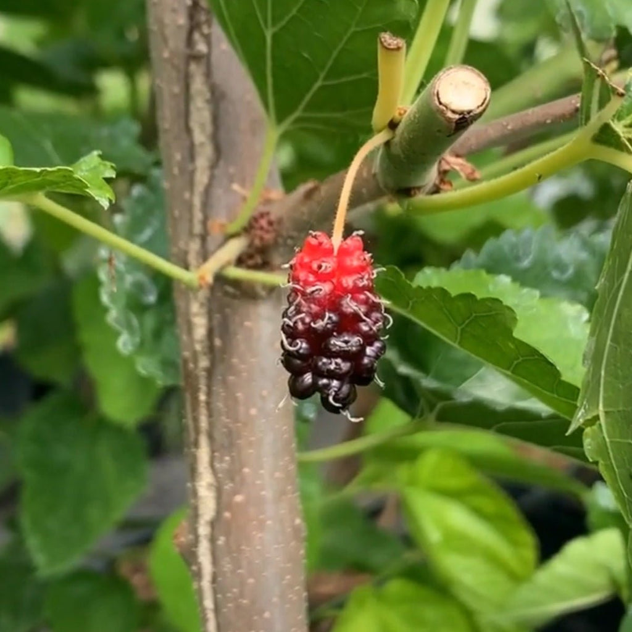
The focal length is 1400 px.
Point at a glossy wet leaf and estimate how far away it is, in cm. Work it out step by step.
Pixel: (141, 287)
Endpoints: (136, 185), (149, 376)
Apparent size = sqrt((149 - 136)^2 + (376 - 185)^2) = 191 px
Actual size ≈ 3.7 cm
Depth = focal length * actual size / apparent size = 1400 * 3.7 / 191 = 27.1 cm
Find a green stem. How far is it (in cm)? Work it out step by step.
Pixel: (505, 181)
Endpoints: (407, 210), (587, 149)
Apparent size = sqrt((587 - 407)^2 + (210 - 149)^2) = 190 px
Actual size ≈ 2.5 cm
Depth = focal length * actual size / apparent size = 1400 * 2.5 / 190 = 18.4 cm
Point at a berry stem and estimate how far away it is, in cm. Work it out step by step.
Pixel: (350, 180)
Endpoints: (334, 249), (387, 127)
Apparent size = sqrt((387 - 334)^2 + (249 - 127)^2) = 133 px
Actual size ≈ 1.7 cm
Depth = focal length * actual size / apparent size = 1400 * 1.7 / 133 = 17.9 cm
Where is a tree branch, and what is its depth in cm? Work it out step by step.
Pixel: (367, 187)
Endpoints: (279, 226), (577, 99)
Apparent size = sqrt((577 - 279)^2 + (226 - 99)^2) = 324 px
Actual size ≈ 4.9 cm
Depth = focal length * actual size / apparent size = 1400 * 4.9 / 324 = 21.2 cm
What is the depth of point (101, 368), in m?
0.330
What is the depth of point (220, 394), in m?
0.226
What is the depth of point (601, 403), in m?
0.174
